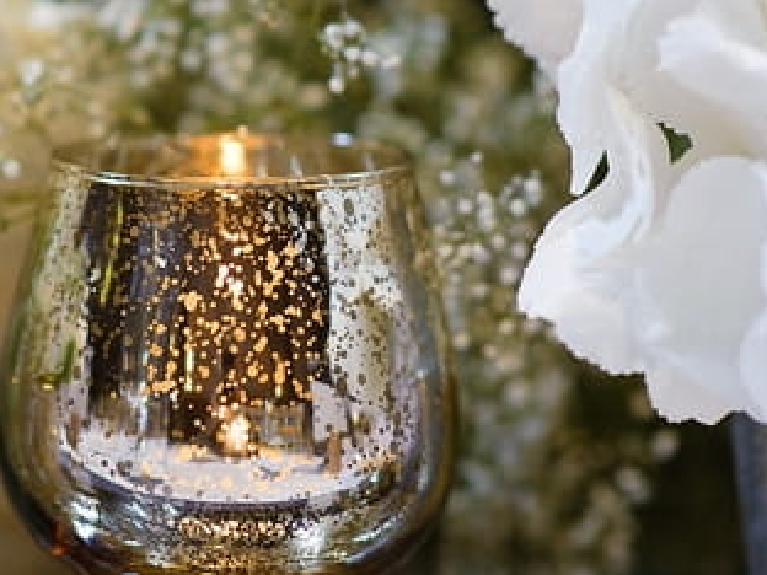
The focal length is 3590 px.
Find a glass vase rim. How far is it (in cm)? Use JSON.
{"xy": [259, 178], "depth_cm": 55.2}
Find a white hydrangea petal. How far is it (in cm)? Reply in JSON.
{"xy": [706, 286], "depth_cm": 50.0}
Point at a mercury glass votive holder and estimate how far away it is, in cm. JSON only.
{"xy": [229, 382], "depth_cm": 53.2}
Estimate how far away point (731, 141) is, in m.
0.508
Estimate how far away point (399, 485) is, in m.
0.543
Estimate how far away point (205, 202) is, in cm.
53.5
